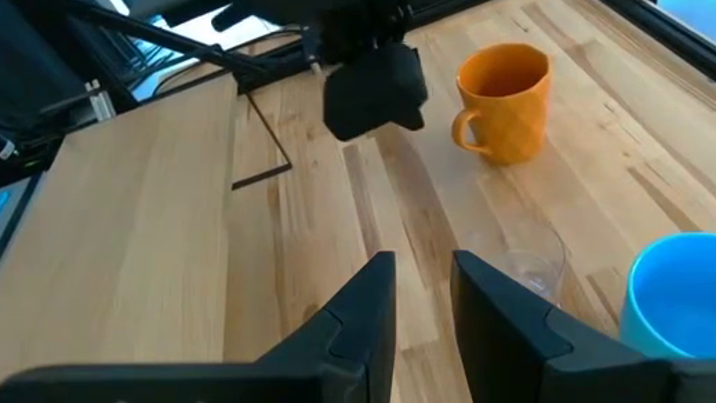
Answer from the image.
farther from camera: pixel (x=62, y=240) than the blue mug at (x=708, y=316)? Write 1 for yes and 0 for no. 1
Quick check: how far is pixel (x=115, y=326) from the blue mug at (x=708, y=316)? ~398 mm
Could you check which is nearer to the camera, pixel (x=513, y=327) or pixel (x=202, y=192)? pixel (x=513, y=327)
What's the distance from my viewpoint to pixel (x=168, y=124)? ~446 mm
